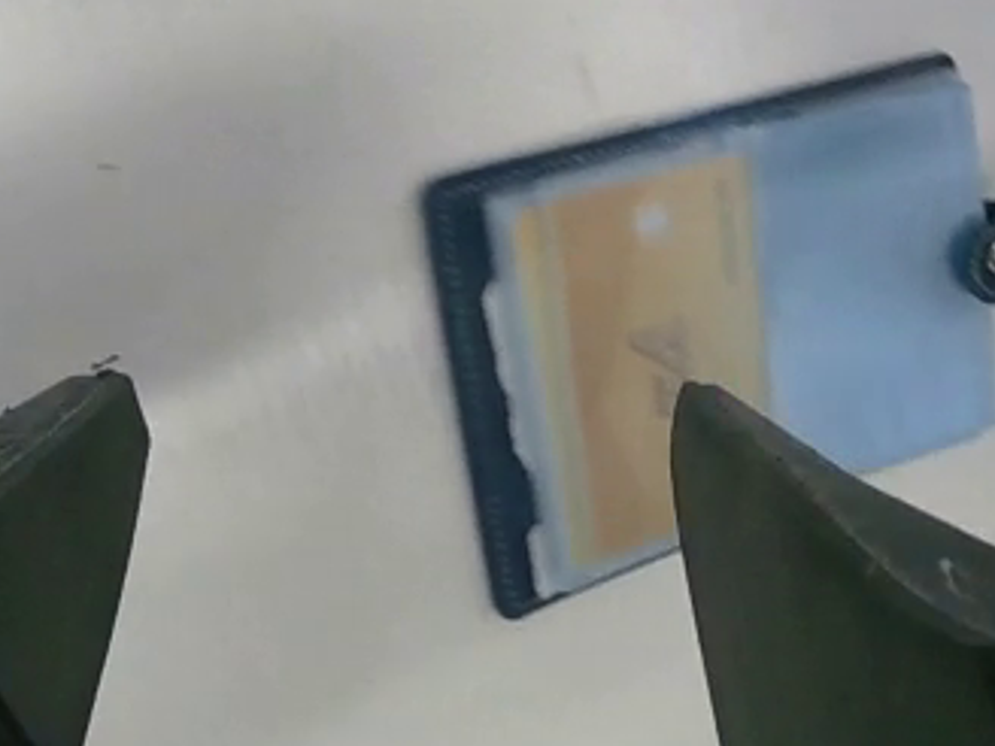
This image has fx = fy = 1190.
Measure the sideways offset of the gold card at (638, 268) from the jaws.
right by 0.049 m
Forward distance along the gripper's axis, fingertips to the gold card at (638, 268)?
0.089 m
